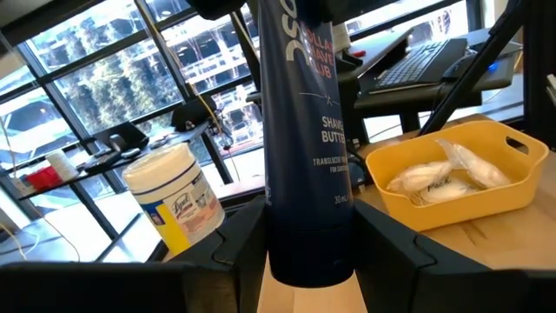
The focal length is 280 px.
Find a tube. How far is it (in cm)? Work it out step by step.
Position in the image: (305, 130)
Edges: (264, 144), (345, 141)
Apparent size = √((345 − 264)² + (144 − 141)²) = 81 px
Actual size ≈ 2.7 cm
Distance from the camera = focal length × actual size / apparent size = 280 × 2.7 / 81 = 9.3 cm
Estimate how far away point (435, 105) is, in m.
0.660
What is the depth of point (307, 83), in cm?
8.9
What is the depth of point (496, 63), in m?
0.665
